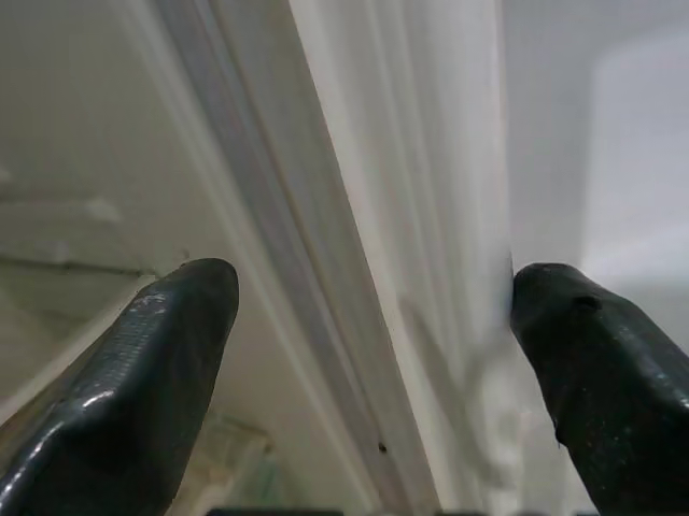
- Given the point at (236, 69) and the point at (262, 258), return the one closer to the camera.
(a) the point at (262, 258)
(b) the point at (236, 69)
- b
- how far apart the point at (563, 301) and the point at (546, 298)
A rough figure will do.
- 5 mm
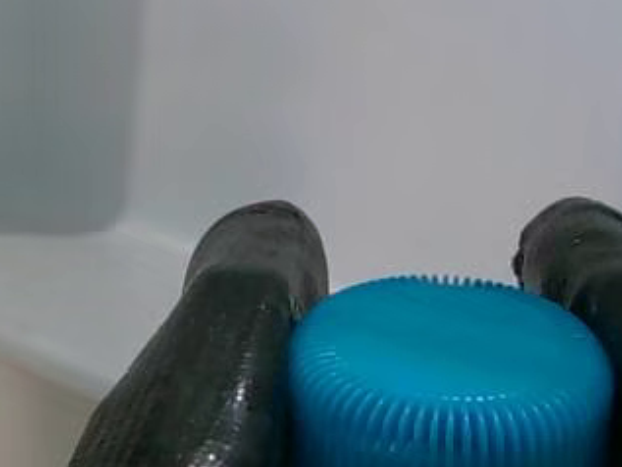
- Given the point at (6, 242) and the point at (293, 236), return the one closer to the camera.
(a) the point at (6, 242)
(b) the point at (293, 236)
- b
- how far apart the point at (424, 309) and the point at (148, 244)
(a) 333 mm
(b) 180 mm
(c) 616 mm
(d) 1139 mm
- b
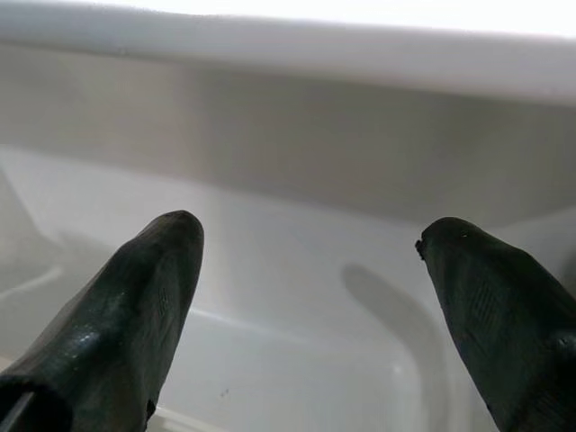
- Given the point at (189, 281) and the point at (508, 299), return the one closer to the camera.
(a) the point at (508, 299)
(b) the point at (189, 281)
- a
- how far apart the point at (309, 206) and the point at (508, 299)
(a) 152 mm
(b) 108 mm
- b
